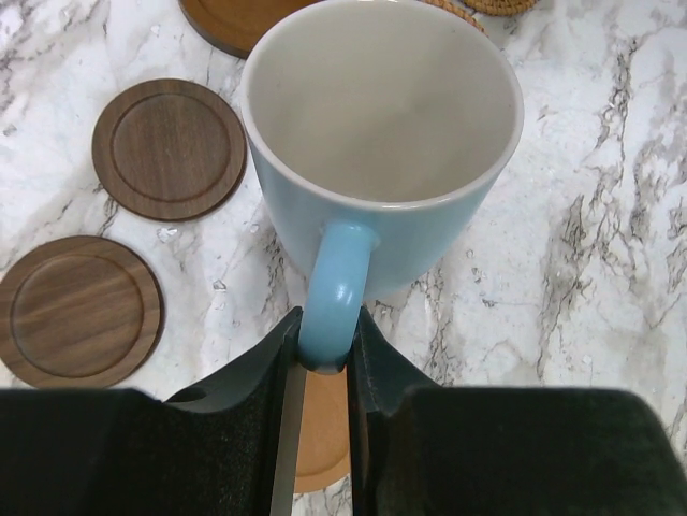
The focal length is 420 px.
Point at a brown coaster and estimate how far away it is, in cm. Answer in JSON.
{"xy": [170, 151], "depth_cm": 25.5}
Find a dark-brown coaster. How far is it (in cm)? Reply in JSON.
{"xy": [232, 26], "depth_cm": 26.6}
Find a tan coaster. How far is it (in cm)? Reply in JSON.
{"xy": [323, 464], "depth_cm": 25.3}
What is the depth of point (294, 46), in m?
0.137
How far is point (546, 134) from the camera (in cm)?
30.9
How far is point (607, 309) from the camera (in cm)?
30.3
